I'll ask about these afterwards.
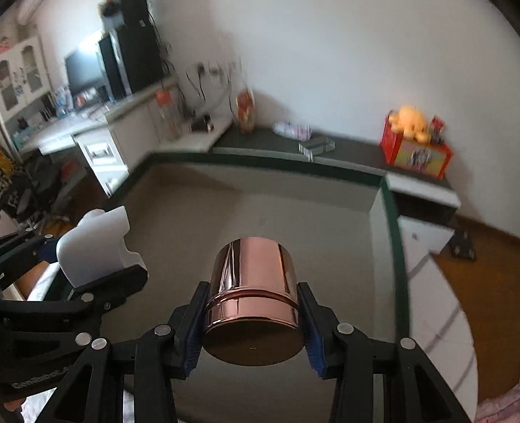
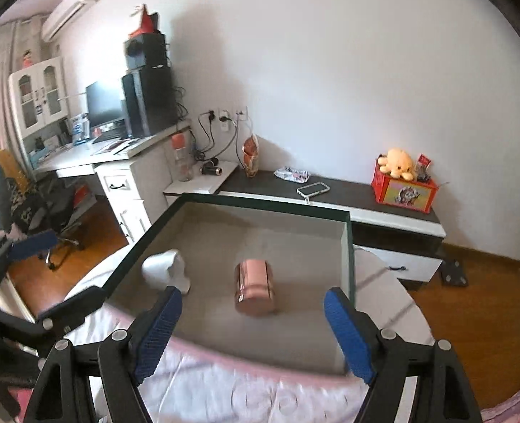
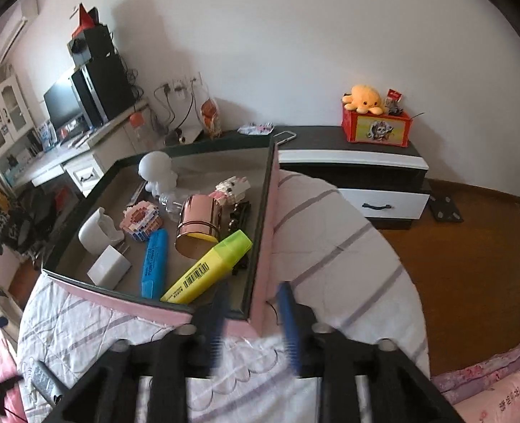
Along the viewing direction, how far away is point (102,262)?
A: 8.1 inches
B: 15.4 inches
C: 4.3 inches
A
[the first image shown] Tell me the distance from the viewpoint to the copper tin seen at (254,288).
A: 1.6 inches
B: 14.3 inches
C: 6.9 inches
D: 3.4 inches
D
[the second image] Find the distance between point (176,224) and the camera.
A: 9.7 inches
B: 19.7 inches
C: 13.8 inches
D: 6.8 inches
C
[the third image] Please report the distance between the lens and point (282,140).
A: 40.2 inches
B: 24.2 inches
A
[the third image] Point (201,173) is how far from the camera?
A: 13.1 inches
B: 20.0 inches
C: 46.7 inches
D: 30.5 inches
A
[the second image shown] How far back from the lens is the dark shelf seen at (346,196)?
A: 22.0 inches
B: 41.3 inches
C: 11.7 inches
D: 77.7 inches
B
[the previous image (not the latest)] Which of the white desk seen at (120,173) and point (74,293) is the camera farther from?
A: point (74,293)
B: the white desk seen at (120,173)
B
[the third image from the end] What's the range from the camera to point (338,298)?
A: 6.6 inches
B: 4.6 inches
A
